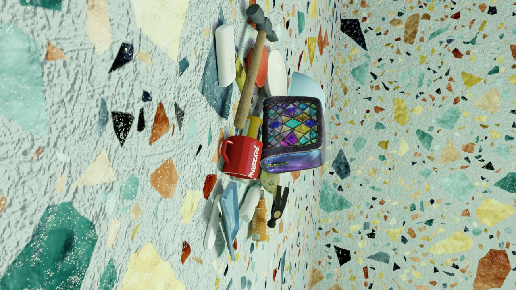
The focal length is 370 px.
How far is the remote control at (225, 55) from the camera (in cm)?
84.7
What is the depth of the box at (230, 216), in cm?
95.2
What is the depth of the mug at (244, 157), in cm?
93.6
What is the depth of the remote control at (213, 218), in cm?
91.0
